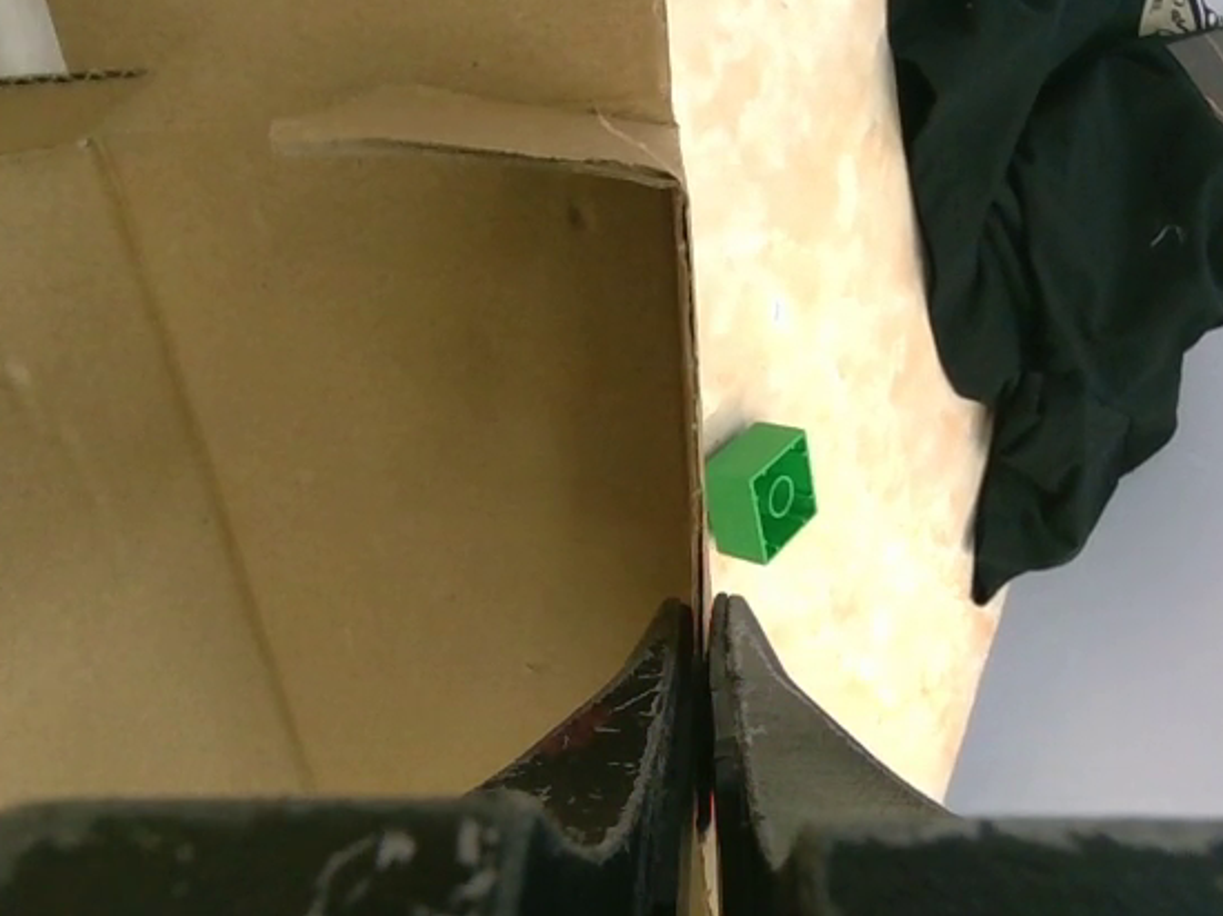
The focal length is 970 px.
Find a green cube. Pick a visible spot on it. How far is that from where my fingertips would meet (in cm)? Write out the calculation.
Where the fingertips would meet: pixel (706, 615), depth ~ 14.9 cm
Green cube: pixel (761, 496), depth ~ 29.4 cm
Forward = object depth - fingertip depth = 29.4 - 14.9 = 14.5 cm
Right of the fingertips ~ 1.3 cm
Down from the fingertips ~ -1.6 cm
Distance = sqrt(forward**2 + right**2 + down**2) = sqrt(14.5**2 + 1.3**2 + (-1.6)**2) = 14.6 cm
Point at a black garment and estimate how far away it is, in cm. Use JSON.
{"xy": [1088, 185], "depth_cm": 43.3}
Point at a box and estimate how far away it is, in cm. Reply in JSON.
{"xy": [243, 488], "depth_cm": 17.3}
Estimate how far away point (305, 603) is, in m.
0.182
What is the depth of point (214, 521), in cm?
17.5
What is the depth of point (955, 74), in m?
0.336
